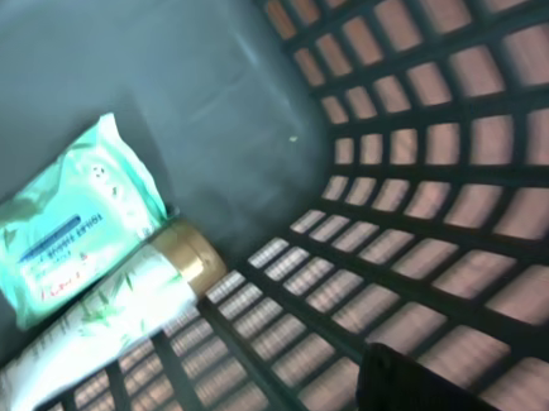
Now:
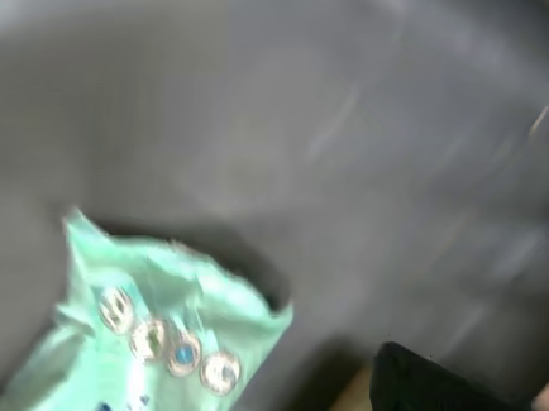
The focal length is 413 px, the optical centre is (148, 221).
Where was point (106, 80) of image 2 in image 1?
[107, 43]
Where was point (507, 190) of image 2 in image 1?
[280, 175]
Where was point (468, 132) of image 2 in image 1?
[272, 141]
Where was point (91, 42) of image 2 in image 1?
[106, 19]
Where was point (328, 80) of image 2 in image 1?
[218, 90]
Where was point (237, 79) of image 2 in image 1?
[174, 71]
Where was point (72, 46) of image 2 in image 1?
[95, 17]
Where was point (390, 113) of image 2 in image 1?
[241, 118]
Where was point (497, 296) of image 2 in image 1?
[261, 225]
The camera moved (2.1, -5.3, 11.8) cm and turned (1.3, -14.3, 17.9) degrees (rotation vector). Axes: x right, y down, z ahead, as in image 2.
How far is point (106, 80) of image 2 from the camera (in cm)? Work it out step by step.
Match in image 1: (107, 43)
Lens distortion: small
Corrected for the turn = (107, 43) rotated by (-1.3, 14.3, -17.9) degrees = (158, 60)
Shift in x = 158 - 106 = 52 px
Pixels from centre = 158 - 148 = 10 px
Depth = (focal length × move right - pixels from centre × move ahead) / shift = (413 × 2.1 - 10 × 11.8) / 52 = (867.3 - 118) / 52 = 749.3 / 52 = 14.4 cm
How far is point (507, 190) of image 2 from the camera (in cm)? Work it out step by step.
Match in image 1: (280, 175)
Lens distortion: too large to triangulate
Depth ≈ 14.3 cm
